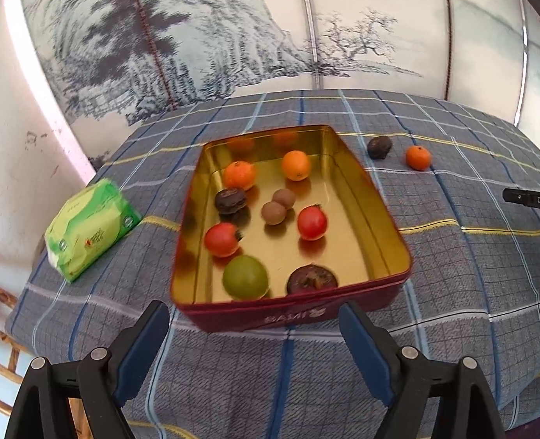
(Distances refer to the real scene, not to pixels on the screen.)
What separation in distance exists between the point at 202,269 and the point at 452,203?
1.016 ft

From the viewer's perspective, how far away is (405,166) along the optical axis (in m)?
0.303

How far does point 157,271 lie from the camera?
222mm

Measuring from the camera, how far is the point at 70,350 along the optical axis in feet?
0.474

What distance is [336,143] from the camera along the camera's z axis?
286 mm

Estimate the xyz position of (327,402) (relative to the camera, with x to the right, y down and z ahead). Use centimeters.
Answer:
(4.3, 12.5, 12.8)

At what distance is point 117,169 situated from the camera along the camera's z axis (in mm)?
426

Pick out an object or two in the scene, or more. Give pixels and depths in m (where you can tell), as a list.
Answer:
- red tin (294, 316): 0.161 m
- plaid tablecloth (470, 269)

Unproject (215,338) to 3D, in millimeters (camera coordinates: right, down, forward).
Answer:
(-44, 97, 175)

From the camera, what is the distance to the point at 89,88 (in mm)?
597

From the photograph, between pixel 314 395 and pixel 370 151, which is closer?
pixel 314 395

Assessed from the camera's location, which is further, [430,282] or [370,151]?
[370,151]

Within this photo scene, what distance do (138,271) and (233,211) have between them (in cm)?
11.9

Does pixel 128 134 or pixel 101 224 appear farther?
pixel 128 134

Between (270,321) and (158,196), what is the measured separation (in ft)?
0.754

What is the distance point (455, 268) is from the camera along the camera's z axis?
6.64 inches

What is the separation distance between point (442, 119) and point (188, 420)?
684 mm

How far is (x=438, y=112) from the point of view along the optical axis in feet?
1.505
